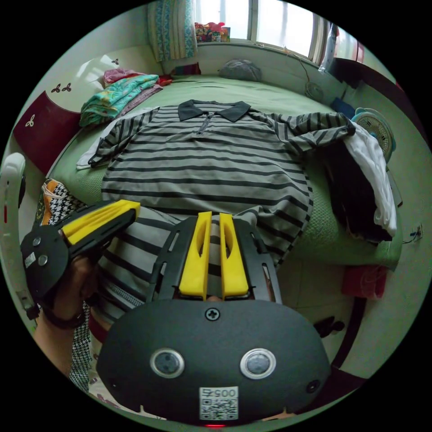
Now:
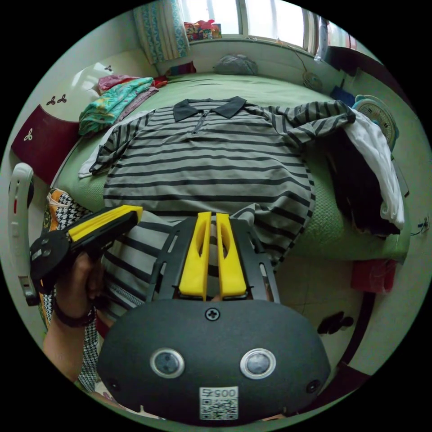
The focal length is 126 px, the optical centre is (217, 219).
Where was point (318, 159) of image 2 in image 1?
[317, 168]
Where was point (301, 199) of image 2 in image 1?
[300, 203]
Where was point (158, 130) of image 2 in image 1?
[162, 127]
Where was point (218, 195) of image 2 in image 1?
[222, 196]
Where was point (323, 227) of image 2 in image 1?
[320, 231]
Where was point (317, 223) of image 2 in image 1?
[314, 227]
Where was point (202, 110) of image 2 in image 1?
[207, 112]
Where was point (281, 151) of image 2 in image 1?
[282, 158]
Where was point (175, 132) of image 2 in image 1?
[179, 130]
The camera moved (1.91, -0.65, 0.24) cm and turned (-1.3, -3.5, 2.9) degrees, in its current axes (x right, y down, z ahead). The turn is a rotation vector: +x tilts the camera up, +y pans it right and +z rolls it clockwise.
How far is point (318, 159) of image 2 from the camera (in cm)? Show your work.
Match in image 1: (317, 168)
Lens distortion: too large to triangulate
Depth ≈ 24.6 cm
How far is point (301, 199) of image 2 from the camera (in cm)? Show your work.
Match in image 1: (300, 203)
Lens distortion: too large to triangulate
Depth ≈ 19.9 cm
